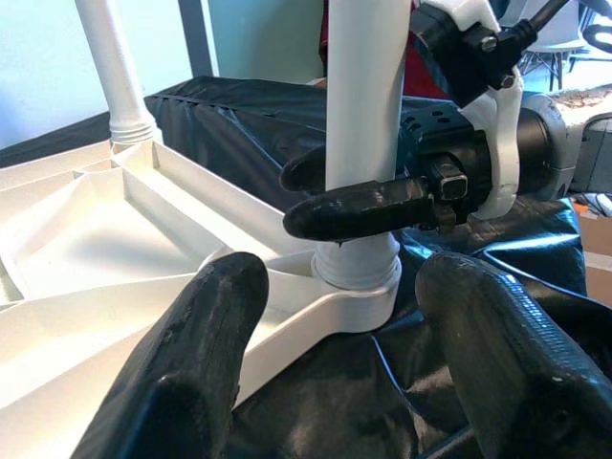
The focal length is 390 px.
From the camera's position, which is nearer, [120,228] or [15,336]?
[15,336]

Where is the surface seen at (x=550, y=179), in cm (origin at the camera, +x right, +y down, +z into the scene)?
(12.9, -2.8, 20.6)

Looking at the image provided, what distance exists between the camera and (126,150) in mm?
375

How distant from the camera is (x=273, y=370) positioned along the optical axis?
0.675 feet

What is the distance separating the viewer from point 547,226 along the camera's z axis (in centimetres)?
30.1

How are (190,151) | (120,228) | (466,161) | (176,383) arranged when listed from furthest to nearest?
(190,151), (120,228), (466,161), (176,383)

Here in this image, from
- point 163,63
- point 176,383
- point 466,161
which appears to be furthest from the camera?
point 163,63

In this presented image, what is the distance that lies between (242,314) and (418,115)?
168mm

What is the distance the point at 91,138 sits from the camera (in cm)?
47.2

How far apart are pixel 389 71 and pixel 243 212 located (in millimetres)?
178

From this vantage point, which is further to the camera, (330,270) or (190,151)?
(190,151)

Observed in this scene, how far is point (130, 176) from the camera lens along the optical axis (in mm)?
356

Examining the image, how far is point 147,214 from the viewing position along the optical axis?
338 millimetres

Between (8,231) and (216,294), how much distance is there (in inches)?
11.66

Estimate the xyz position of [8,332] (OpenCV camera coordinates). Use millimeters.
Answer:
(-162, 54, 206)

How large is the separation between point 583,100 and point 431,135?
0.081 metres

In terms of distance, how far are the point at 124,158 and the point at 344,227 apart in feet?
0.918

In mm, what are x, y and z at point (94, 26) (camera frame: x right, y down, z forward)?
(-198, -187, 351)

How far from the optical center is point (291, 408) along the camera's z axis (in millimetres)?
195

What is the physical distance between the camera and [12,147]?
444mm

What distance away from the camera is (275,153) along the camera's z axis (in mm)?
441

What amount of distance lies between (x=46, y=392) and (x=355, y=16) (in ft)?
0.696

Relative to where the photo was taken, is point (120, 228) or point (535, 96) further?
point (120, 228)
